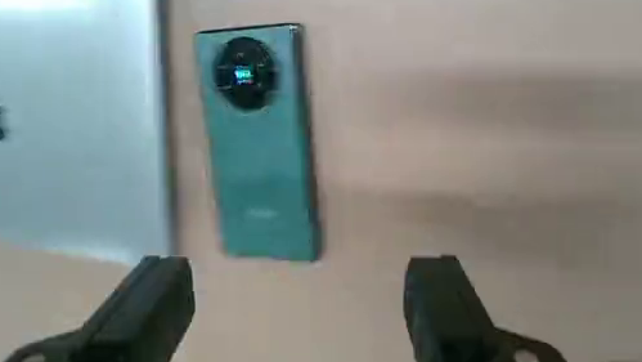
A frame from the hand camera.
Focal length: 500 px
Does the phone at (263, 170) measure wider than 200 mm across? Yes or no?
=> no
